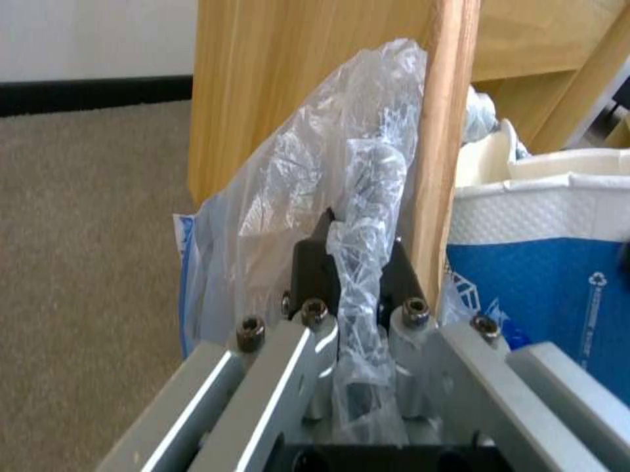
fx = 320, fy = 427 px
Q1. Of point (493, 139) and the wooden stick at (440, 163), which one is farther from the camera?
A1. point (493, 139)

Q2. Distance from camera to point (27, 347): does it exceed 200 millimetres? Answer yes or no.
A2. yes

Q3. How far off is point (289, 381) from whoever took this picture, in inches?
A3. about 3.0 inches

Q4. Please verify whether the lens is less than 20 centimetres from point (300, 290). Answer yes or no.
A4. yes

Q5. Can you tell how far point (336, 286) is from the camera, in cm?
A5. about 10.9 centimetres

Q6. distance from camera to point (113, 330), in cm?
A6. about 44.1 centimetres

